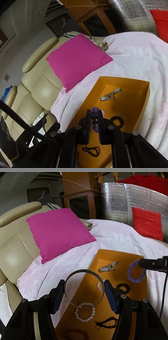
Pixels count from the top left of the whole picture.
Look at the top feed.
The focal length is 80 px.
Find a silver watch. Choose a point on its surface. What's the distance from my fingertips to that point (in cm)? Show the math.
Where the fingertips would meet: at (93, 112), depth ≈ 12.9 cm
Silver watch: at (109, 96), depth ≈ 29.3 cm
Forward = object depth − fingertip depth = 29.3 − 12.9 = 16.4 cm
Right of the fingertips ≈ 6.4 cm
Down from the fingertips ≈ -1.7 cm
Total distance = √(forward² + right² + down²) = √(16.4² + 6.4² + (-1.7)²) = 17.7 cm
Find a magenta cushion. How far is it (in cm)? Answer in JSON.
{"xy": [77, 59], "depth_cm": 48.1}
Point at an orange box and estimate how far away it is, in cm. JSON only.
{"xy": [146, 95], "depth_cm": 16.1}
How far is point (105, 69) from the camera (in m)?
0.438
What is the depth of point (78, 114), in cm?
27.7
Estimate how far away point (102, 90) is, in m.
0.335
